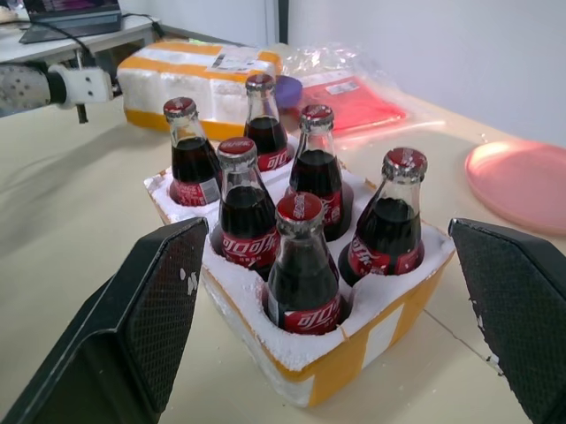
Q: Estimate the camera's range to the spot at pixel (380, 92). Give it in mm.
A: 644 millimetres
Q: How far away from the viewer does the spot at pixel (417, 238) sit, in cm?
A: 24.9 centimetres
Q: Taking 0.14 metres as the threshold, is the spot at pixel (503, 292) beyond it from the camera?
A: no
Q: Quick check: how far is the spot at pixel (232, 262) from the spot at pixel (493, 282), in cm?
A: 22.1 centimetres
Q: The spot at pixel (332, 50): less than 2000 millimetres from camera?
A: yes
